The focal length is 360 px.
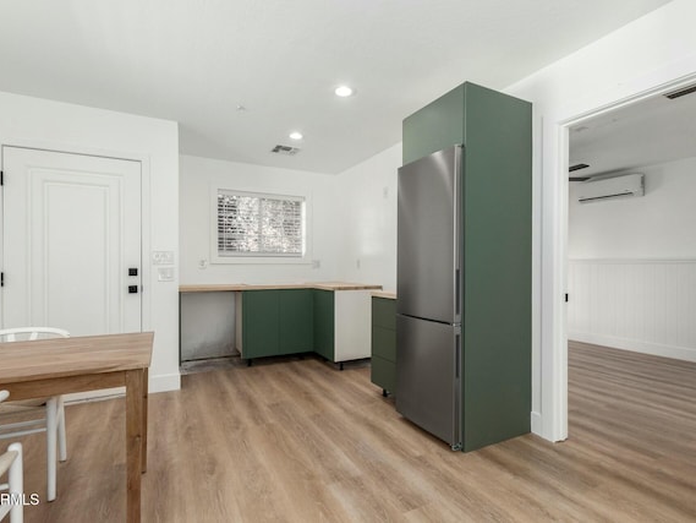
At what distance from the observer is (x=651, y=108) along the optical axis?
3.08 m

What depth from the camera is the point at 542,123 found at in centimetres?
246

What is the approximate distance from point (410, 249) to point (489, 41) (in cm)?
135

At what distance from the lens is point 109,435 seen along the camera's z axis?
2409mm

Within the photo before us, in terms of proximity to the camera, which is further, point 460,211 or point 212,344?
point 212,344

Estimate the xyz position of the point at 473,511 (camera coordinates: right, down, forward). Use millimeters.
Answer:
(580, 1150, 1671)

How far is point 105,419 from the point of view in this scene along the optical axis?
266cm

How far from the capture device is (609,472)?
200 centimetres

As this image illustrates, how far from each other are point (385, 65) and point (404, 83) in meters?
0.29

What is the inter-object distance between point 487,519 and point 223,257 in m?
3.95

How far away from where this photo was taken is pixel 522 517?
163cm

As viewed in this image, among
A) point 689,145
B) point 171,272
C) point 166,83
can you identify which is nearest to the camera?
point 166,83

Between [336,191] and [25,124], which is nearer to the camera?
[25,124]

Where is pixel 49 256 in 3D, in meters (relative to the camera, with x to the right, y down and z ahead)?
(-2.47, -0.04, 2.95)

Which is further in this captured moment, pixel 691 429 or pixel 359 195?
pixel 359 195

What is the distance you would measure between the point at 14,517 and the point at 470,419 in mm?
2136

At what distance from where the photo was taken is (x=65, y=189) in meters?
3.01

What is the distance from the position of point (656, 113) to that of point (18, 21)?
470 cm

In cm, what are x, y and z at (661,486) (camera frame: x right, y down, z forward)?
(160, 115, 186)

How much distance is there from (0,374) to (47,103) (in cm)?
269

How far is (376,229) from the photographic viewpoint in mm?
4458

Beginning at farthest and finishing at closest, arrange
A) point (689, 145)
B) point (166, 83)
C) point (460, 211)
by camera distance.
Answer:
point (689, 145) > point (166, 83) > point (460, 211)

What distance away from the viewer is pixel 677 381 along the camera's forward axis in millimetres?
3596
